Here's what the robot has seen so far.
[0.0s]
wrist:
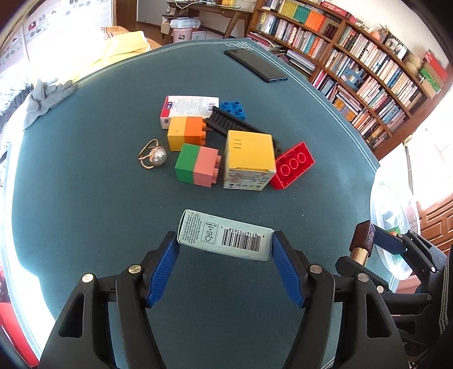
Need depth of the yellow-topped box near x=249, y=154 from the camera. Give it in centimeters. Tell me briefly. Looks like 15.7 cm.
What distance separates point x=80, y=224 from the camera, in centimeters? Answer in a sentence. The camera is 15.2 cm from point x=80, y=224.
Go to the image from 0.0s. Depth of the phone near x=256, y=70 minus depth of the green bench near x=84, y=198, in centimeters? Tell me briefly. Something like 15.0 cm.
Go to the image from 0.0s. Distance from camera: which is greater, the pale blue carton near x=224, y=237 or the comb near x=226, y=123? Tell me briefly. The comb.
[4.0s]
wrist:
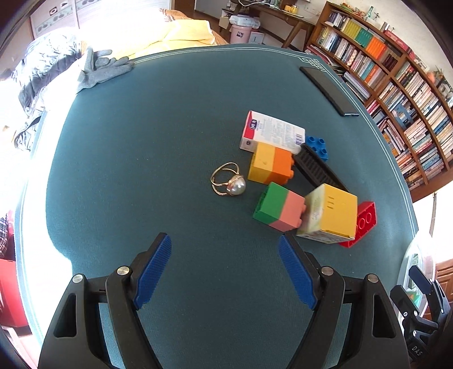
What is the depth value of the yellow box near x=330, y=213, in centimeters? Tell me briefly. Roughly 12.9 cm from the viewpoint.
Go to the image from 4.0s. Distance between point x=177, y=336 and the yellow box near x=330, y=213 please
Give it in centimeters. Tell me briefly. Straight line: 18.6 cm.
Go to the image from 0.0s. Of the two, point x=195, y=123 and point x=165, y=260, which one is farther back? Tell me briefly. Point x=195, y=123, I'd say.
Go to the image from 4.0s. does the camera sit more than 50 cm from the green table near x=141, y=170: no
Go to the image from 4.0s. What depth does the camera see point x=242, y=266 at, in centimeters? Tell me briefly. 15.6 cm.
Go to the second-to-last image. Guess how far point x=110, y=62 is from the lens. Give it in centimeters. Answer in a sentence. That's 39.0 cm.
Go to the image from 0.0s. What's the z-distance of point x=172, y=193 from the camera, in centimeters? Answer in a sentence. The camera is 18.6 cm from point x=172, y=193.
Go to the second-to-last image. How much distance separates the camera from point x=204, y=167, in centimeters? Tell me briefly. Depth: 17.0 cm.
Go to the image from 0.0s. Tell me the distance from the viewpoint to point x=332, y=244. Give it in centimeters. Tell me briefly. 18.3 cm.
